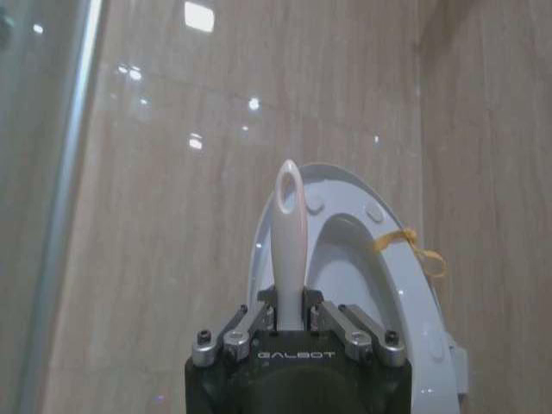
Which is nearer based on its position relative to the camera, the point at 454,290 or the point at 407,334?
the point at 407,334

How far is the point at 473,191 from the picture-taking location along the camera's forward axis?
2.553 feet

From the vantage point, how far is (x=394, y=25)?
1052 mm

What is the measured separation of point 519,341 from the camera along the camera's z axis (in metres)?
0.627

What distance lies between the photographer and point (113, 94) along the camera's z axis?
722 mm

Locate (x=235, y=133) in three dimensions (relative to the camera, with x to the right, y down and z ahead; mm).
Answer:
(-115, -168, 802)

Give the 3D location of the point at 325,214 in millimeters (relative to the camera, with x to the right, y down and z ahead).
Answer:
(96, 4, 530)

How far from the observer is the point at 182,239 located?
0.696 m

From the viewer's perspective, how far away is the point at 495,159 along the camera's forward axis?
728 mm

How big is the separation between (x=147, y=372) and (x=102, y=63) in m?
0.593

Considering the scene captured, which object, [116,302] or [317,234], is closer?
[317,234]

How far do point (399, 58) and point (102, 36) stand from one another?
972 millimetres

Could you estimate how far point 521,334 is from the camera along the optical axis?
24.59 inches

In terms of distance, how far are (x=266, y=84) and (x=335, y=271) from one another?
51.0 centimetres

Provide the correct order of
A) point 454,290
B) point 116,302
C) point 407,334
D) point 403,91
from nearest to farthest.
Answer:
point 407,334 → point 116,302 → point 454,290 → point 403,91

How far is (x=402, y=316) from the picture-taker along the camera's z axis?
0.496 meters

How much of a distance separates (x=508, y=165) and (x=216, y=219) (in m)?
0.755

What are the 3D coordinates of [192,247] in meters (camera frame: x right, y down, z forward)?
(-0.206, 0.067, 0.701)

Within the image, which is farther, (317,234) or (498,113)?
(498,113)

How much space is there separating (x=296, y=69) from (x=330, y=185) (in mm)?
457

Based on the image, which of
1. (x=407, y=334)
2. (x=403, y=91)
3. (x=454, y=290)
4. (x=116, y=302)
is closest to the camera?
(x=407, y=334)

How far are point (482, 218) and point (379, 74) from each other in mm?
495

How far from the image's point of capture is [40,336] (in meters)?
0.566
